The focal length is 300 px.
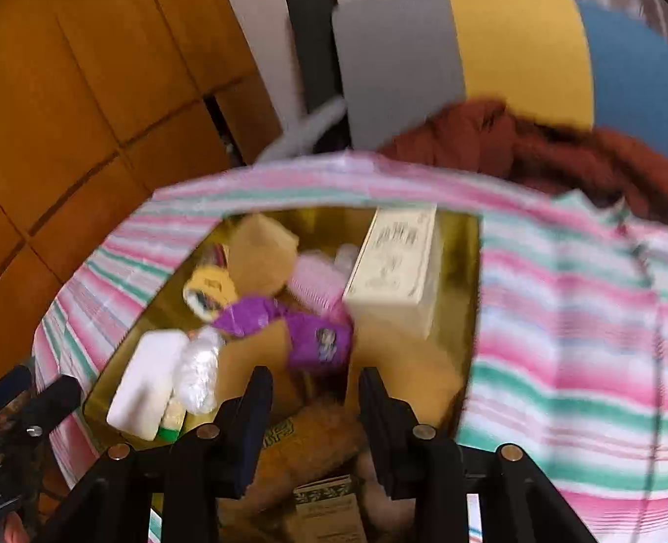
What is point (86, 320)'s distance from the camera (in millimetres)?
371

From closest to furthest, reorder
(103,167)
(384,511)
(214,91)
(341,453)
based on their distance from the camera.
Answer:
(384,511), (341,453), (103,167), (214,91)

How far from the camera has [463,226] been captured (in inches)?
8.93

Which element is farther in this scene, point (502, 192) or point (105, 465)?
point (502, 192)

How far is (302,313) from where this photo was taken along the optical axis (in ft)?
0.719

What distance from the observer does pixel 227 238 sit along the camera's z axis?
1.107ft

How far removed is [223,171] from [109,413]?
3.515 feet

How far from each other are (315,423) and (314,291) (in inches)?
4.03

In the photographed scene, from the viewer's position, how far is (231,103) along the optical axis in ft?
3.446

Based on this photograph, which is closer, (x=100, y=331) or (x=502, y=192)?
(x=502, y=192)

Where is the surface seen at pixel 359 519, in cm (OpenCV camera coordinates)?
(1.4, 11.5, 10.6)

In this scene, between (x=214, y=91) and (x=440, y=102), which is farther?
(x=214, y=91)

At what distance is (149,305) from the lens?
0.258m

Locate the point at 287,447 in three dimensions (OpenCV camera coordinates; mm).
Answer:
(-25, 96, 144)

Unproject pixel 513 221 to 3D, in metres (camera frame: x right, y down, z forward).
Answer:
(0.187, -0.055, 0.272)

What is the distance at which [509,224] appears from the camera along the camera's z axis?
0.270 metres

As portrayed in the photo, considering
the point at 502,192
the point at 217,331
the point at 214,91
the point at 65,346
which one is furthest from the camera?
the point at 214,91

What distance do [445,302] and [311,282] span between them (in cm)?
10.9

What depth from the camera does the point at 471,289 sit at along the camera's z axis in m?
0.228

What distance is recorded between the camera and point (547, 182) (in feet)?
1.163

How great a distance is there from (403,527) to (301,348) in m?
0.126

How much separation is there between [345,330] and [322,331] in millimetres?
16

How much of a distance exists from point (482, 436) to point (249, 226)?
0.252m
